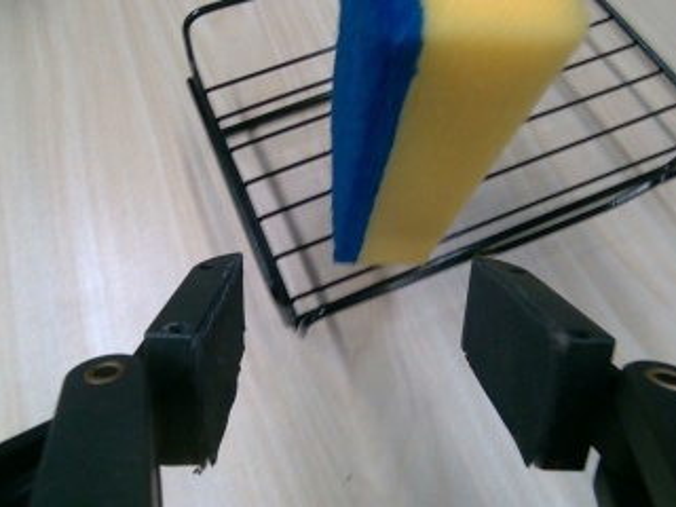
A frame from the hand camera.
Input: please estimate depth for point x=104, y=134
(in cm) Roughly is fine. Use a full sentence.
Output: Along the camera's viewing axis, point x=104, y=134 is 24 centimeters out.
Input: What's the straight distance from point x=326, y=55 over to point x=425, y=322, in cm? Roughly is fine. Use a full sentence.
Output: Going straight from point x=326, y=55 to point x=425, y=322 covers 16 centimeters.
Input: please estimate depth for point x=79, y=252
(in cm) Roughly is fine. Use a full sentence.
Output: From where the picture was taken, point x=79, y=252 is about 21 centimeters away.
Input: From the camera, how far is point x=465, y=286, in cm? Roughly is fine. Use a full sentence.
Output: Point x=465, y=286 lies at roughly 21 centimeters from the camera.
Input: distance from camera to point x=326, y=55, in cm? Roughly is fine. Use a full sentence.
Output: In camera coordinates, point x=326, y=55 has a depth of 26 centimeters.
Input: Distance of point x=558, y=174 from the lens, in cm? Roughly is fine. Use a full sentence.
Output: From the viewpoint of this photo, point x=558, y=174 is 23 centimeters away.
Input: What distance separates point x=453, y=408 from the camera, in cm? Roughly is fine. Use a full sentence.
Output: The image puts point x=453, y=408 at a depth of 19 centimeters.
